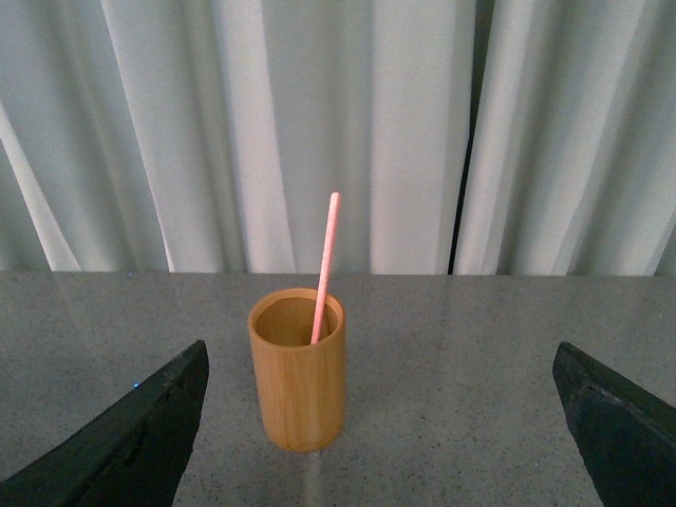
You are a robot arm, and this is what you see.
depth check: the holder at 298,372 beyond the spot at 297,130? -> no
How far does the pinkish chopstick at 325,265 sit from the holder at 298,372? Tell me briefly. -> Roughly 9.4 cm in a straight line.
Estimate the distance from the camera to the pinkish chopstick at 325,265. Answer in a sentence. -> It's about 36.7 cm away.
